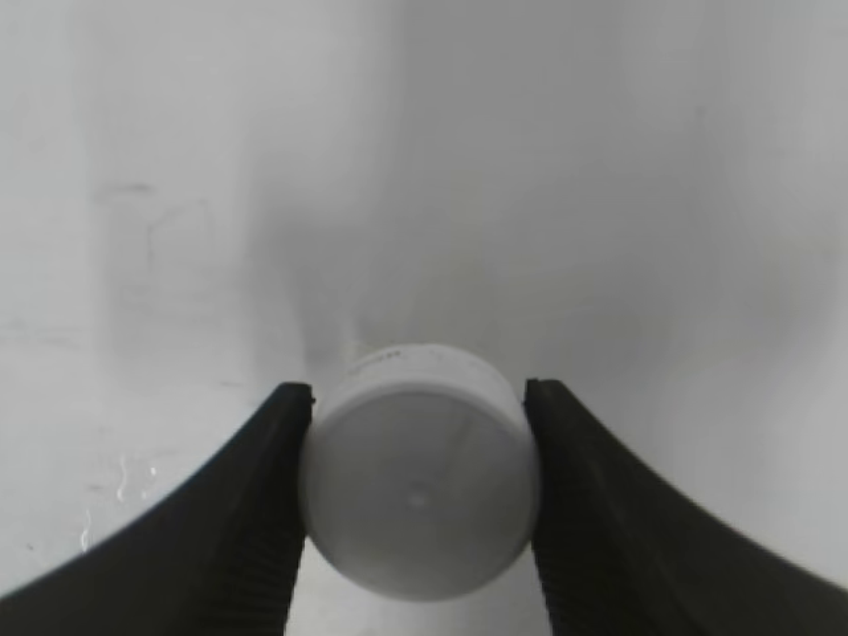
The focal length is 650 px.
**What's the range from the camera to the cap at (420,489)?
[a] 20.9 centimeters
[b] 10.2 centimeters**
b

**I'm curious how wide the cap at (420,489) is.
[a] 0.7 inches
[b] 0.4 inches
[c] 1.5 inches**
c

